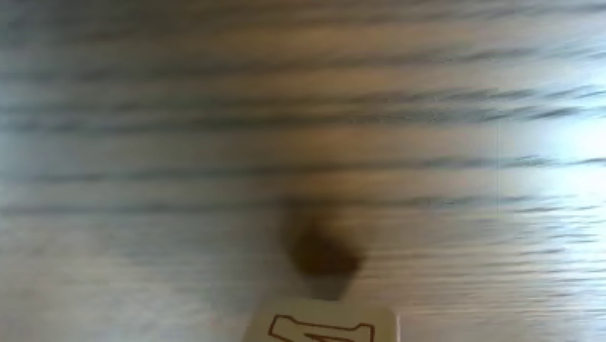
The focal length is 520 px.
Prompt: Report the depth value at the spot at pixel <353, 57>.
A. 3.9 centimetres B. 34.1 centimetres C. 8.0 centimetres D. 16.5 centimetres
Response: C

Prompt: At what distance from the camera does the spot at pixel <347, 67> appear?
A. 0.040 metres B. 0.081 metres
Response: B

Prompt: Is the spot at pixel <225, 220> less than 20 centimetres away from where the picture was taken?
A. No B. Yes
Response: B

